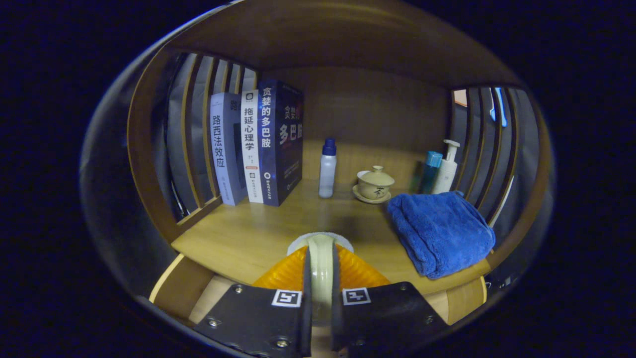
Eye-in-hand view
Nearer to camera: the point at (434, 241), or the point at (359, 197)?
Answer:
the point at (434, 241)
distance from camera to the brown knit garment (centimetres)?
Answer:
no brown knit garment in view
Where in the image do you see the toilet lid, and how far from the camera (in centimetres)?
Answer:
can't see any toilet lid
